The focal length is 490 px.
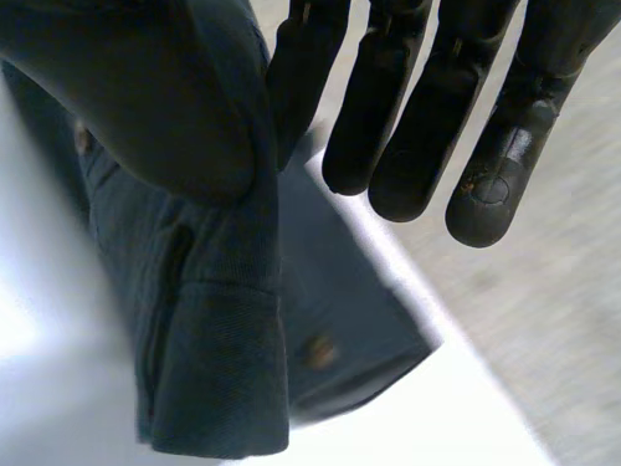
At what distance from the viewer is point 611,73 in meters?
0.560

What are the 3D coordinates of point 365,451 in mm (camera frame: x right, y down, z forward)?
(38, 151, 335)

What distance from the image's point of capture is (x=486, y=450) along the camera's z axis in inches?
18.76

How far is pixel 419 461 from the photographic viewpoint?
37.5 centimetres

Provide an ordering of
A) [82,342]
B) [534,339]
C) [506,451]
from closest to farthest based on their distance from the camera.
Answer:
[82,342] < [506,451] < [534,339]

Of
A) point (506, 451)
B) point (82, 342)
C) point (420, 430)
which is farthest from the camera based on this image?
point (506, 451)

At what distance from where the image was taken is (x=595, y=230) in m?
0.570

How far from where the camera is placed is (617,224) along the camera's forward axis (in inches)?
21.97

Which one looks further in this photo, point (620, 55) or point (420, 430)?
point (620, 55)

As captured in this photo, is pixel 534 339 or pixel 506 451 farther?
pixel 534 339

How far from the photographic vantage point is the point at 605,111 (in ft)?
1.850

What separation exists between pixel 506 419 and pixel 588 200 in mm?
280

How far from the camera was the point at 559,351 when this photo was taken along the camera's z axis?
591 mm

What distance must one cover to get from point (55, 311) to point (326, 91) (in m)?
0.592

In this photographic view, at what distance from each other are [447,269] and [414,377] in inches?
9.29

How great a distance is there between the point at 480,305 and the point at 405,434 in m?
0.302

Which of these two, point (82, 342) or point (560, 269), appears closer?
point (82, 342)

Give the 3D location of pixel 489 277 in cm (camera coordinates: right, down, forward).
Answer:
(23.6, 5.9, 63.4)

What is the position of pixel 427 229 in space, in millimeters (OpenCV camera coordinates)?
(163, -5, 676)

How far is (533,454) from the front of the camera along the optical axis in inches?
22.28

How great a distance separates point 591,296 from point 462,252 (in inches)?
6.40

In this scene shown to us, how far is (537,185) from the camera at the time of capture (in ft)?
1.979

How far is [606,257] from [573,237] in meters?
0.043
